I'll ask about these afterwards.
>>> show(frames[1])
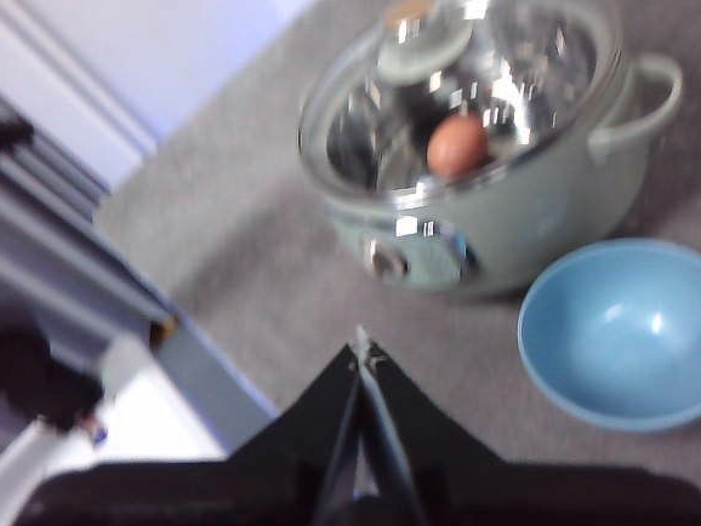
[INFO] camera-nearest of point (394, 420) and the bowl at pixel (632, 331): point (394, 420)
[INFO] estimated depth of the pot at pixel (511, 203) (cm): 32.8
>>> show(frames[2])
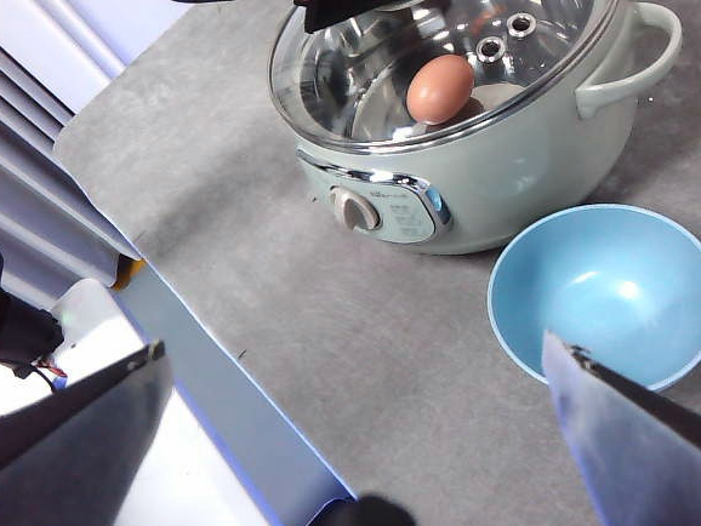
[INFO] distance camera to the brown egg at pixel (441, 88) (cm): 39.6
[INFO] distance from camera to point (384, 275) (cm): 43.7
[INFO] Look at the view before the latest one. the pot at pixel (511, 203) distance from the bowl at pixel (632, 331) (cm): 11.9
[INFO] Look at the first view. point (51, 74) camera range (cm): 130.7
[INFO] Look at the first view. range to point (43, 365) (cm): 51.7
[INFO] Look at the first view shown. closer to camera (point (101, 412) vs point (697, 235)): point (697, 235)
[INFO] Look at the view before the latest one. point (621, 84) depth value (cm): 32.4
